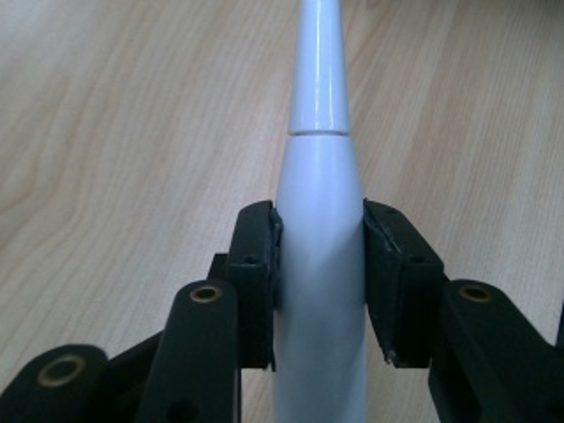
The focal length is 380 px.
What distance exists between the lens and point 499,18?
0.219 m

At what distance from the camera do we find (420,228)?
0.182 metres

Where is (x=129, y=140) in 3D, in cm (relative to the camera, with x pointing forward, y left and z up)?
(19.1, 7.7, 3.6)

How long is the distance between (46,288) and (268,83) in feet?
0.478

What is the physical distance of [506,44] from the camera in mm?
214

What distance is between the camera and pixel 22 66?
20.1 centimetres

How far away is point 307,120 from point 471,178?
131 mm

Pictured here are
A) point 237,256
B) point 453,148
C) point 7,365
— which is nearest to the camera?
point 237,256

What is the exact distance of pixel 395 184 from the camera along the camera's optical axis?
18.8cm

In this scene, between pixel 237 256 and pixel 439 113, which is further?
pixel 439 113

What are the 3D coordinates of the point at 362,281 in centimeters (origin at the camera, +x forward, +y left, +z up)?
(9.5, -2.0, -1.7)

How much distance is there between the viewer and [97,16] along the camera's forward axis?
0.211 m

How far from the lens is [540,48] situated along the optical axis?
0.214m

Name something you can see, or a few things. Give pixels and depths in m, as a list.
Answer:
- white electric toothbrush [321,247]: 0.091 m
- wooden table [81,133]: 0.191 m

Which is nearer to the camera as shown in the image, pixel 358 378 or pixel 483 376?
pixel 483 376

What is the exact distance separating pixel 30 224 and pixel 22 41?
0.106 m

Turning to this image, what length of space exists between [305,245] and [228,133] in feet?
0.386

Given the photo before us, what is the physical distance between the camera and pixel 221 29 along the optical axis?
0.693ft
